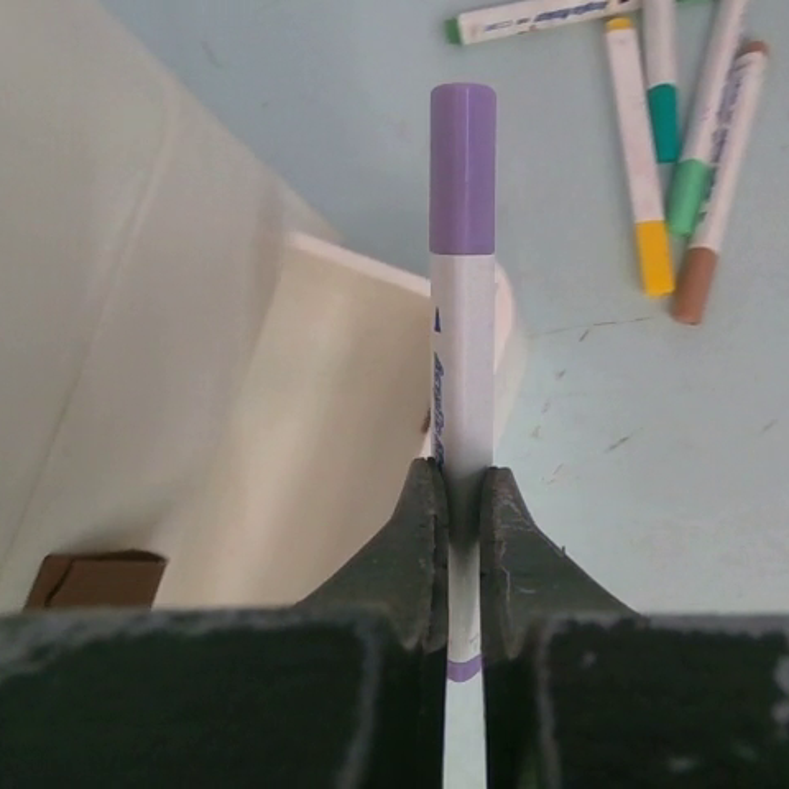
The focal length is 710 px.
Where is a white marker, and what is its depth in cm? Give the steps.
Location: (702, 253)
Edges: (684, 323), (757, 41)
Span in the image = sqrt((757 - 684)^2 + (323 - 41)^2) = 291 px
Physical span ≈ 12.6 cm
Depth = focal length * physical span / span in the image = 710 * 12.6 / 291 = 30.7 cm
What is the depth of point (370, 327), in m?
0.302
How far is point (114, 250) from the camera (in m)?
0.162
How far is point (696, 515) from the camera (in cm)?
28.7
